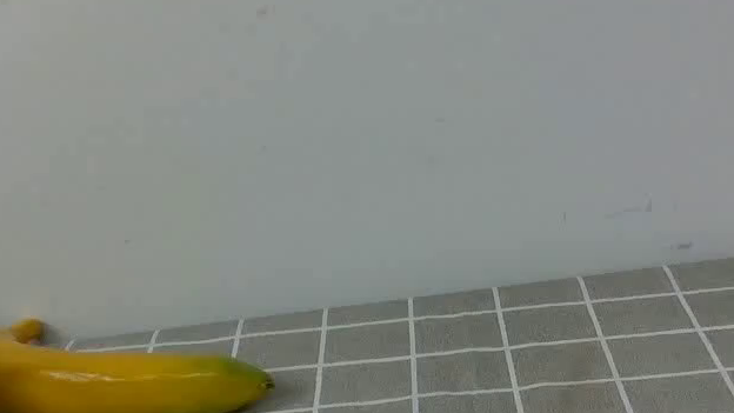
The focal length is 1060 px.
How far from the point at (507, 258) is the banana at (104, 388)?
It comes to 0.233 m.
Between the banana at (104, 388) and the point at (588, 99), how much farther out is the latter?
Approximately 0.073 m.
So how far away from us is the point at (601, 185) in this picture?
I'd estimate 0.578 m.
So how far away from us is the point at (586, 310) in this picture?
About 0.552 m.
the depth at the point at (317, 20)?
Estimated at 0.543 m.
